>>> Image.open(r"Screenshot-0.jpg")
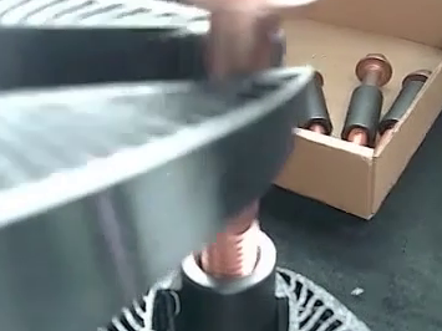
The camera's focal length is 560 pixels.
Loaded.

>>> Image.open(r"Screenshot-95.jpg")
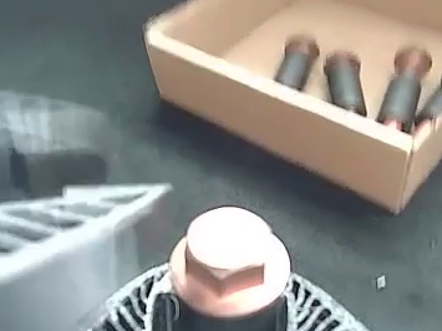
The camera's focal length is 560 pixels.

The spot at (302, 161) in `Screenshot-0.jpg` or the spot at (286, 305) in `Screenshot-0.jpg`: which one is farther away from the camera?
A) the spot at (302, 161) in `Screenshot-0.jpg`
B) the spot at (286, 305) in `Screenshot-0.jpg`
A)
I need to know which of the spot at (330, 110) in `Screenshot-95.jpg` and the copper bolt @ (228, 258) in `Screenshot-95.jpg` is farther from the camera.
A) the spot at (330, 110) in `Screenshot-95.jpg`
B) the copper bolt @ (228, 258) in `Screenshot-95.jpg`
A)
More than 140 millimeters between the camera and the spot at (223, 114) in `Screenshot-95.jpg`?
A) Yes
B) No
A)
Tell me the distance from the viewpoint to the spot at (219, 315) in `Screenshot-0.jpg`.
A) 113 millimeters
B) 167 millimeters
A)
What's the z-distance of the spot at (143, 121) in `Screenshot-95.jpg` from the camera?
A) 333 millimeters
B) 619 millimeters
A)
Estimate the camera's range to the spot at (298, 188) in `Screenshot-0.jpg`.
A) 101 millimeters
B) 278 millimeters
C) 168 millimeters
B)
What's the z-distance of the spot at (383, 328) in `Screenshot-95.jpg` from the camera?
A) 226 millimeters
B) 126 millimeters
A)
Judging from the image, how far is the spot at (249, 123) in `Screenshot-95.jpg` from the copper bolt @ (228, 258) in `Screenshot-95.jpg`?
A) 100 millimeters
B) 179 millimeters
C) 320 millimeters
B)
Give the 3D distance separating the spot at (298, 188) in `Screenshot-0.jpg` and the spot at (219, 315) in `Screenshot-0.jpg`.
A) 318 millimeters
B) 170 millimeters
B)
